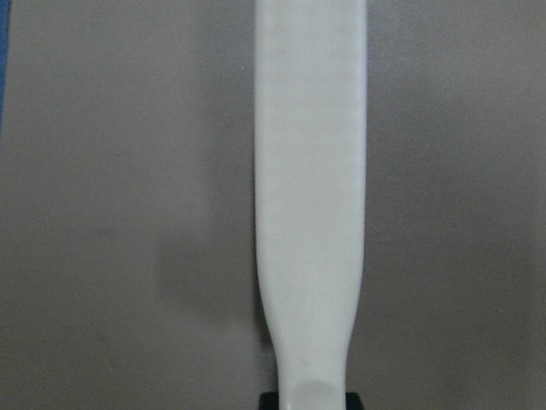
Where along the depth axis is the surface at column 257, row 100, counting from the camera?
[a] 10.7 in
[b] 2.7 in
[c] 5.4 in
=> [c]
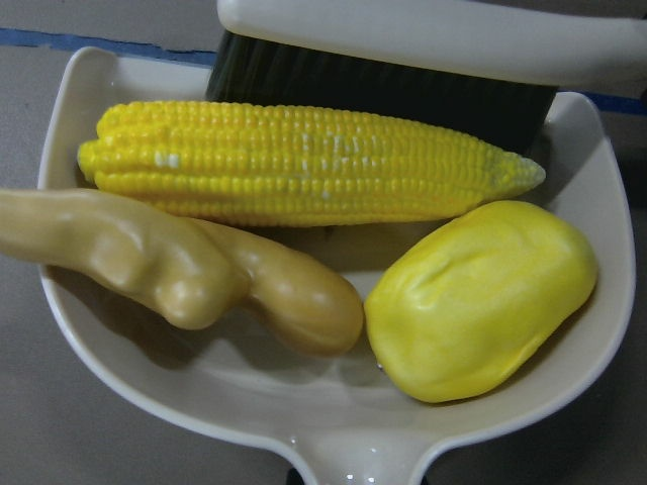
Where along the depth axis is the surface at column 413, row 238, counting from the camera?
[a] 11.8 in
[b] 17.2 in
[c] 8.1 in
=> [c]
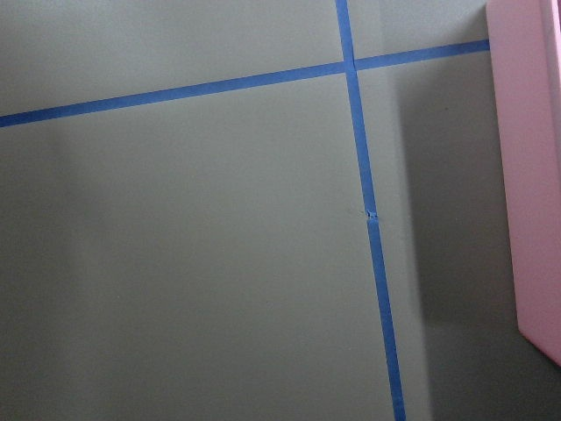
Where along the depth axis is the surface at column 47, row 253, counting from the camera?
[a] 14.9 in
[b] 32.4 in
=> [a]
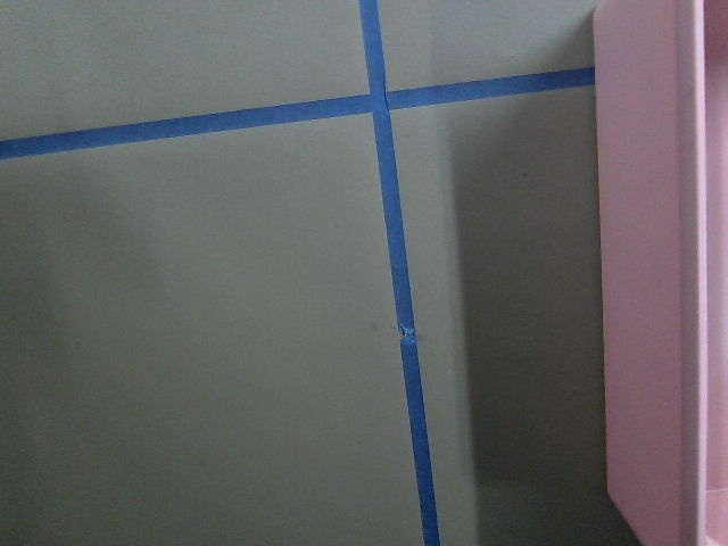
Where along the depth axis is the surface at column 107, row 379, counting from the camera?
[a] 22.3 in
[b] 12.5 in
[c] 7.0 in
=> [b]
